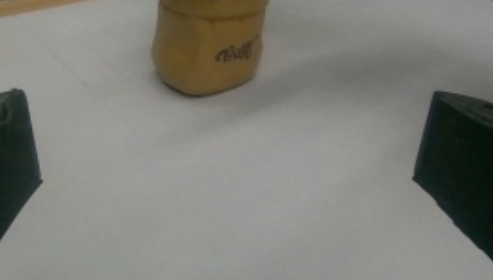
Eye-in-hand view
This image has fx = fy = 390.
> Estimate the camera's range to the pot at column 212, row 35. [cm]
25.4 centimetres
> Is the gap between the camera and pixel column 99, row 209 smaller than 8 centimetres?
no
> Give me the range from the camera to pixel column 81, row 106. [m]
0.257 metres
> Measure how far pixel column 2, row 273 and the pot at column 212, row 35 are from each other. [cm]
17.9 centimetres
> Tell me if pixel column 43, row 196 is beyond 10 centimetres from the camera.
yes
